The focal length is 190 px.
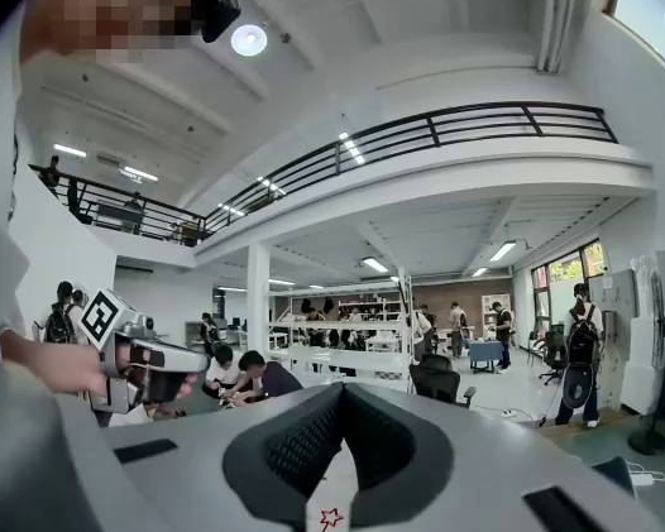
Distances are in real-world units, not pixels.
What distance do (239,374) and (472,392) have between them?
2770 millimetres

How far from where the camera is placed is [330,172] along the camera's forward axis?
3066 millimetres

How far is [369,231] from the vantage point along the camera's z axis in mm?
3175

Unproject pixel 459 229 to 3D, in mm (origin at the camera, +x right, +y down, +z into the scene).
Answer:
(2370, -737, 3176)

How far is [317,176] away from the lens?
318.6cm

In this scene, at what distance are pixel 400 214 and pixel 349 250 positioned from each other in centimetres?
178.4

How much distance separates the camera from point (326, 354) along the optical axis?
8.359 ft

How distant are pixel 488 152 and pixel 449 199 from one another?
0.682m

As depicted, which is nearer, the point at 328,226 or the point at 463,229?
the point at 328,226

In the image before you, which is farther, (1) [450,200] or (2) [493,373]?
(2) [493,373]

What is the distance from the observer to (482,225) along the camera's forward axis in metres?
2.929

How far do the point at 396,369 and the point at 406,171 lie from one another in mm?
2173

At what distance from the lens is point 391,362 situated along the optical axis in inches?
79.20

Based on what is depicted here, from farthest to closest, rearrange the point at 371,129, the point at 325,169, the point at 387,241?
the point at 387,241 > the point at 325,169 > the point at 371,129

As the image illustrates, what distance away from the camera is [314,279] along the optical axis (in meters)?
5.945

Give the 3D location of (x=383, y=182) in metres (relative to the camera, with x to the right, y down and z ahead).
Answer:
(0.602, -1.009, 2.177)

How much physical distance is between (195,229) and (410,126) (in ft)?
18.341

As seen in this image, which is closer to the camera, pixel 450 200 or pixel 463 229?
pixel 450 200

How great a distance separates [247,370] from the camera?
172.1 centimetres

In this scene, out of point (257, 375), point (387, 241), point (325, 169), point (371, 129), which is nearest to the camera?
point (257, 375)

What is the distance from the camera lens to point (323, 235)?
3.675 metres

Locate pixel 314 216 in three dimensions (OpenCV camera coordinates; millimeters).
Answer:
(-251, -677, 2598)

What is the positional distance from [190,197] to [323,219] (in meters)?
6.234
